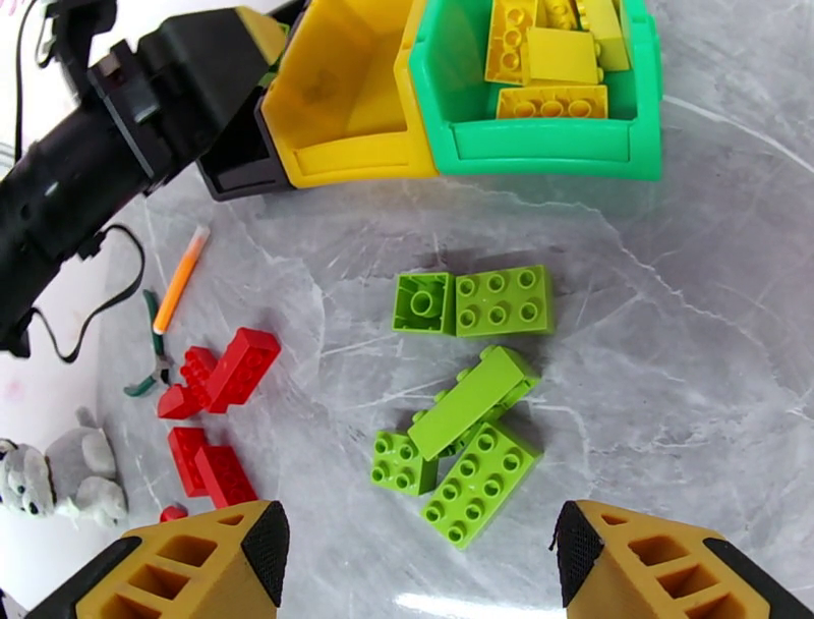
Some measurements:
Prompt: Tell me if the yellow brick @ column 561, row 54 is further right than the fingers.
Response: yes

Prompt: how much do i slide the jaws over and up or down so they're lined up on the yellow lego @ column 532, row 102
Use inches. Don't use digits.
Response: two inches right and four inches up

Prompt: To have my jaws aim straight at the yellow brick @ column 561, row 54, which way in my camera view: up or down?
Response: up

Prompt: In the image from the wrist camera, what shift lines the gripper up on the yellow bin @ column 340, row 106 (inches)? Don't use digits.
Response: two inches left and three inches up

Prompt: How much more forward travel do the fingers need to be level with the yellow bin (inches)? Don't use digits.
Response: eleven inches

